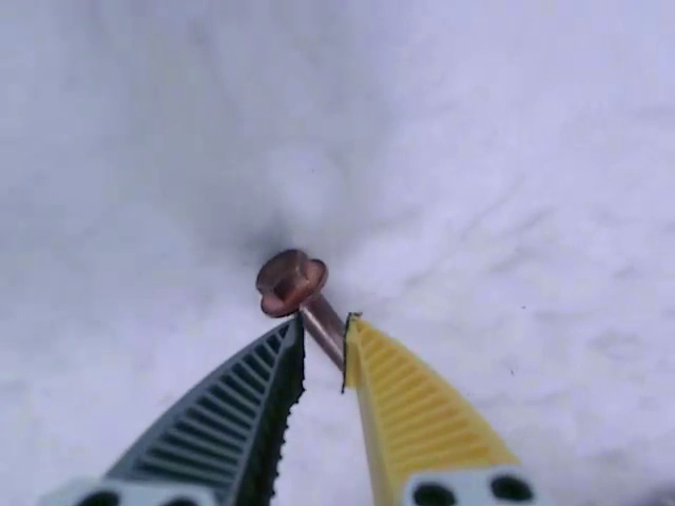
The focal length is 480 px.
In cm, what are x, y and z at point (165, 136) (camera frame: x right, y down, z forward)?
(-4.9, -3.3, 13.4)

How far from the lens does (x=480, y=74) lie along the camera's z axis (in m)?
0.140

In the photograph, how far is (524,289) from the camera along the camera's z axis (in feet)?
0.541

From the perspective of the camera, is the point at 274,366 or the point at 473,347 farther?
the point at 473,347

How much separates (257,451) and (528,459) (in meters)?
0.142

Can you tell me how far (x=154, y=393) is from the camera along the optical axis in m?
0.159

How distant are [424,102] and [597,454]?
0.518 ft

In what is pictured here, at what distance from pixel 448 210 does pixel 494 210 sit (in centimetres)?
1.5

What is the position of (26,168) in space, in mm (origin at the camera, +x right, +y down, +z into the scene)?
(-86, -24, 132)

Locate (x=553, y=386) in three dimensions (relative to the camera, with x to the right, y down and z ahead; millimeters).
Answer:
(80, 49, 180)

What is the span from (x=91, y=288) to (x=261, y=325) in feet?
0.172

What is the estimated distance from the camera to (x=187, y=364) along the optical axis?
0.157 metres

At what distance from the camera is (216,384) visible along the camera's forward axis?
10.0 cm

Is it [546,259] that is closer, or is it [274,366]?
[274,366]

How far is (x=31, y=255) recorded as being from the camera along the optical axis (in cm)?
14.0

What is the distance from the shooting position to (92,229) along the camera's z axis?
0.140 m

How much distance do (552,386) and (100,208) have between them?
16.7 centimetres

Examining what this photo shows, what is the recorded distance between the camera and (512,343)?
17.1 cm

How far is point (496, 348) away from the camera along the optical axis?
0.171 meters

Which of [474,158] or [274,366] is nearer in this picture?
[274,366]

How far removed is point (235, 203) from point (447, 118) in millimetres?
69
